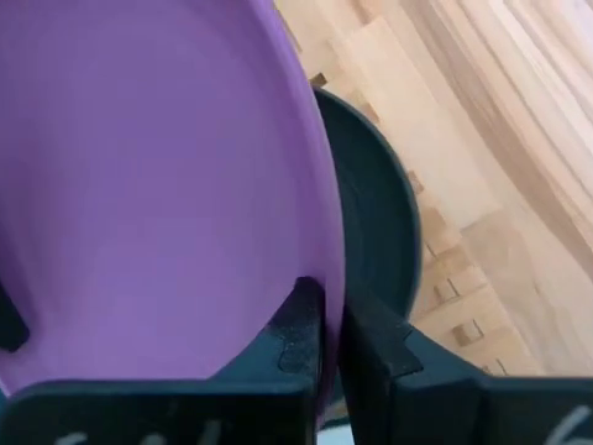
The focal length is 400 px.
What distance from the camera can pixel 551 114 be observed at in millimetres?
390

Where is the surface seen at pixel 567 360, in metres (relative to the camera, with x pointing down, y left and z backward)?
(0.130, -0.256, -0.375)

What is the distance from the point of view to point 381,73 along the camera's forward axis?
433 mm

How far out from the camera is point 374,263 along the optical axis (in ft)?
0.71

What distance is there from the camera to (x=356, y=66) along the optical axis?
1.442ft

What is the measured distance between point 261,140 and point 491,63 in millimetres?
380

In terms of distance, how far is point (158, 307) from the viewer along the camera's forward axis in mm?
161

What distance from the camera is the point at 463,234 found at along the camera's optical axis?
1.322 ft

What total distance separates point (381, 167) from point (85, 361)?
172 mm

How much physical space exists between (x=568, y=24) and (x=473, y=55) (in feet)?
0.29

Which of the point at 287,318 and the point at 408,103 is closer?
the point at 287,318

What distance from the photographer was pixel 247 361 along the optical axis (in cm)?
6.2

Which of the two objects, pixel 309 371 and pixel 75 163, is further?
pixel 75 163

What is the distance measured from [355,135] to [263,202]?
11.5cm

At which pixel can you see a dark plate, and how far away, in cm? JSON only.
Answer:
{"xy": [376, 247], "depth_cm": 21.8}

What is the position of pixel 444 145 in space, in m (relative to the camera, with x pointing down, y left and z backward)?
(-0.079, -0.151, -0.412)

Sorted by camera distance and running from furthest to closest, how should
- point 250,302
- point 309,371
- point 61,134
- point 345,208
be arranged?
point 345,208 > point 61,134 > point 250,302 > point 309,371

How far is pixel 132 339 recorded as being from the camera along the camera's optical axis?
0.554ft
